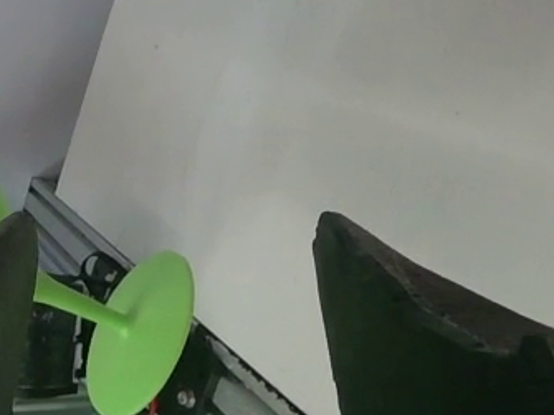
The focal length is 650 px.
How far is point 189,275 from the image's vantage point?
0.872ft

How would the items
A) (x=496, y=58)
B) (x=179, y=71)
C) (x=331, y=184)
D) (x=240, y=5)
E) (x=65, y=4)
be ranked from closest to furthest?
1. (x=496, y=58)
2. (x=331, y=184)
3. (x=240, y=5)
4. (x=179, y=71)
5. (x=65, y=4)

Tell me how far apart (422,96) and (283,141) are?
0.371 ft

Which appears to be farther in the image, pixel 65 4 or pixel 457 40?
pixel 65 4

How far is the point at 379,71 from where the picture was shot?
1.380 ft

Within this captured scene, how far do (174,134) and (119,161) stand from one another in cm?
8.9

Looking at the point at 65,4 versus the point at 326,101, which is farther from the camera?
the point at 65,4

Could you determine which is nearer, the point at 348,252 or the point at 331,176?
the point at 348,252

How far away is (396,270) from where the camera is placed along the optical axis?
110mm

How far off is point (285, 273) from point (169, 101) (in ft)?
0.70

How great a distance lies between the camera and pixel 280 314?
454 mm

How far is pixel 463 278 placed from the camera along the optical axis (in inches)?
14.43

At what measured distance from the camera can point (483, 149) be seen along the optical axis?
1.202 ft

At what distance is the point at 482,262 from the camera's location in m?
0.36

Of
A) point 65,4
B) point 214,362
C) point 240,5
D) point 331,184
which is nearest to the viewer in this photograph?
point 331,184

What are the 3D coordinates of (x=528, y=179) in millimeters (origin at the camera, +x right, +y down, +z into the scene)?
(126, -15, 349)

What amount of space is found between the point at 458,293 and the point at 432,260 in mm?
283

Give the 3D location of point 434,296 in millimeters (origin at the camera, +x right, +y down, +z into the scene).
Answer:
(22, 13, 100)

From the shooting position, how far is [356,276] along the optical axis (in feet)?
0.39

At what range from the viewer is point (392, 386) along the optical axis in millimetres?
102

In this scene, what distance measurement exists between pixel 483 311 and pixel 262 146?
0.40 m

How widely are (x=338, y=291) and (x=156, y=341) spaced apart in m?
0.15

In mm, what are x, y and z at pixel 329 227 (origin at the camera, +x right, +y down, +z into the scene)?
(11, 4, 139)
